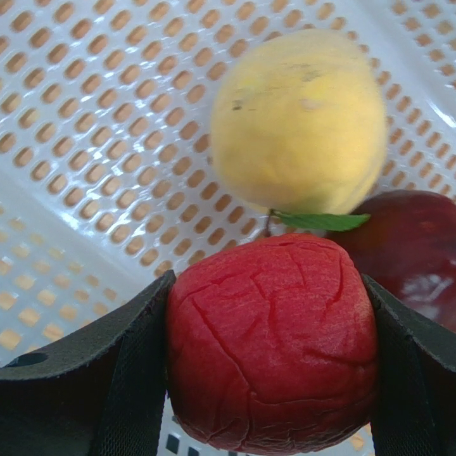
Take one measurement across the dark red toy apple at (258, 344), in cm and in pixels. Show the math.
Actual size ≈ 4.4 cm
Edges: (168, 348), (377, 341)
Apparent size = √((377 − 168)² + (348 − 341)²) = 209 px
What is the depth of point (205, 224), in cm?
22.2
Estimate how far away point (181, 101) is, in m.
0.209
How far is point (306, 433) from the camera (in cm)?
9.6
